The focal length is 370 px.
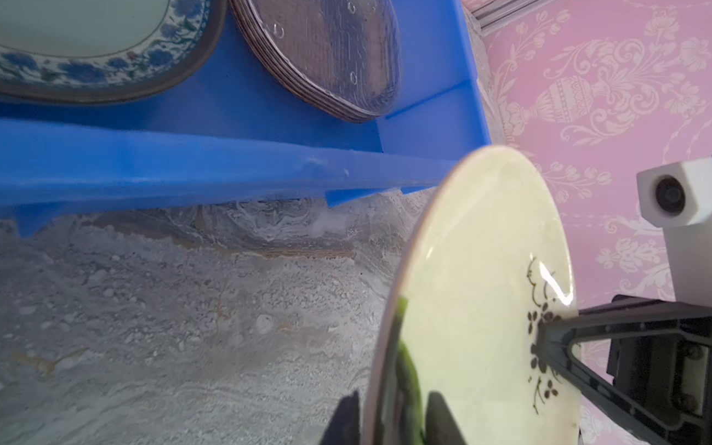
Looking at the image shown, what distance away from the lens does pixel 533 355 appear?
0.17m

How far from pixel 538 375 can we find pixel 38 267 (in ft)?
0.69

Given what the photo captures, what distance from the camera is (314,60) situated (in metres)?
0.25

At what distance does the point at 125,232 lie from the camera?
17.3 cm

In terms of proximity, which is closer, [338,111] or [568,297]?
[568,297]

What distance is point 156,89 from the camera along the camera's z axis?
0.15m

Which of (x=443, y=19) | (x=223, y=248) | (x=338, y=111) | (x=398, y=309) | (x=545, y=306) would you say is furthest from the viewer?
(x=443, y=19)

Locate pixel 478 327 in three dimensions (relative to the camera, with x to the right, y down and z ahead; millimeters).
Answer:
(44, 35, 130)

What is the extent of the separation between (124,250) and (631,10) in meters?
0.79

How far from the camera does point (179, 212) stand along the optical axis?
0.627 ft

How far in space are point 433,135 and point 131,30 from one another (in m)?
0.21

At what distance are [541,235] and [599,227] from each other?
59.3 centimetres

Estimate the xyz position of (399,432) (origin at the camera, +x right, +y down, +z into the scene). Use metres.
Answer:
(0.010, 0.042, 0.080)

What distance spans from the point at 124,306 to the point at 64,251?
0.03 meters

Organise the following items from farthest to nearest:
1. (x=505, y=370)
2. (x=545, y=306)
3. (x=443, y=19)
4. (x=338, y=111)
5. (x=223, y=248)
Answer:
(x=443, y=19), (x=338, y=111), (x=223, y=248), (x=545, y=306), (x=505, y=370)

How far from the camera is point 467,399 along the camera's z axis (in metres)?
0.12

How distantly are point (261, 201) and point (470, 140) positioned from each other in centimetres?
16.1

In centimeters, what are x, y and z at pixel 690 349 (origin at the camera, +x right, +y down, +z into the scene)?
(15.5, 5.5, 15.8)

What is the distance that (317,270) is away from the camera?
252 mm

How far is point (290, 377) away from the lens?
222 millimetres

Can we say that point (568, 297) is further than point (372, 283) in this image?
No

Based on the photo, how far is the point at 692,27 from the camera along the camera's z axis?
0.52 m

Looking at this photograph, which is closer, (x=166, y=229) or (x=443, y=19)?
(x=166, y=229)
